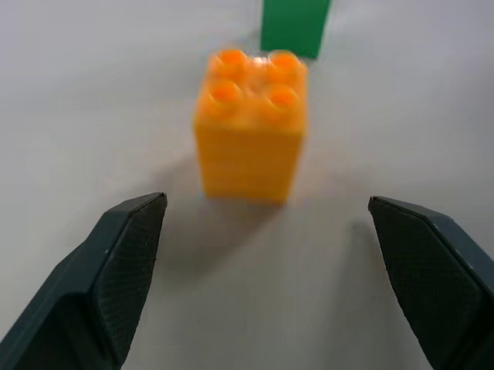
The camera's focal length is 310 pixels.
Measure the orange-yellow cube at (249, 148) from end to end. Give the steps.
Actual span ≈ 4.6 cm
Edges: (248, 197), (252, 58)
Span in the image = √((252 - 248)² + (197 - 58)²) = 139 px
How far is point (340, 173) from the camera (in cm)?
10.9
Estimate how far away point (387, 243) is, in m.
0.090
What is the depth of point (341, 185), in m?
0.107
